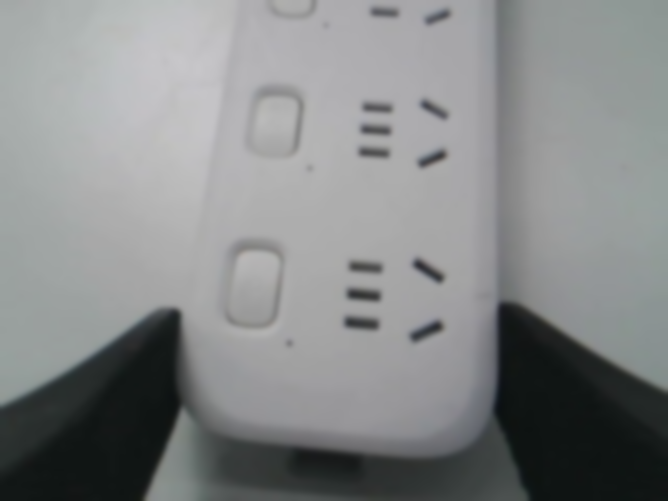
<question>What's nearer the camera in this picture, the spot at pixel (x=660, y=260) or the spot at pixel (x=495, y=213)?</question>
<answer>The spot at pixel (x=495, y=213).</answer>
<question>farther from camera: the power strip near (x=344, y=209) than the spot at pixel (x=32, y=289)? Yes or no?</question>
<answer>No.</answer>
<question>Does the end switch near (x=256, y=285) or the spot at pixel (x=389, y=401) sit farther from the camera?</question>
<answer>The end switch near (x=256, y=285).</answer>
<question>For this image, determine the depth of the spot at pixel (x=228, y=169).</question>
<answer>0.117 m.</answer>
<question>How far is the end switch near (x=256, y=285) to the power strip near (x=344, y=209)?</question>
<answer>0.025 m.</answer>
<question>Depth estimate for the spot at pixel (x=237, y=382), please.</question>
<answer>0.101 m.</answer>
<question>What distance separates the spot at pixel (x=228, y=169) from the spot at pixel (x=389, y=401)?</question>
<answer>0.065 m.</answer>
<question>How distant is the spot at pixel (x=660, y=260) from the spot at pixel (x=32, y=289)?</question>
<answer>0.174 m.</answer>
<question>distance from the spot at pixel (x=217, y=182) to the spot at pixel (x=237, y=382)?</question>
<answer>0.044 m.</answer>
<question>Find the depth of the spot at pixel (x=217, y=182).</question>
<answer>0.116 m.</answer>
